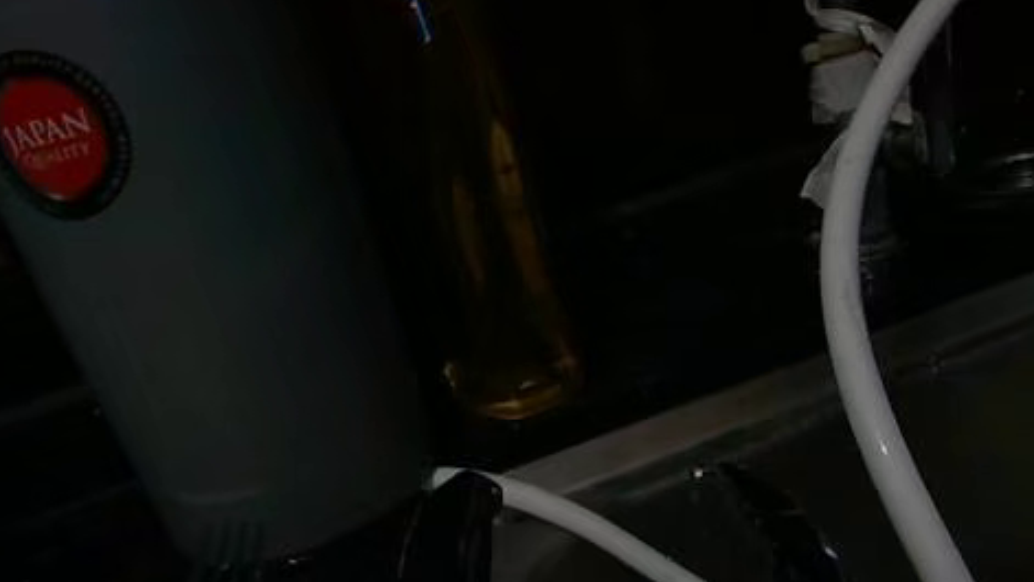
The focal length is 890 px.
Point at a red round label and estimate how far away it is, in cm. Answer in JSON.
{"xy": [51, 130], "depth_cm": 25.5}
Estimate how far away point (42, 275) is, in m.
0.29
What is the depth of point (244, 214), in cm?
27.7
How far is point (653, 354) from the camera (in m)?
0.40
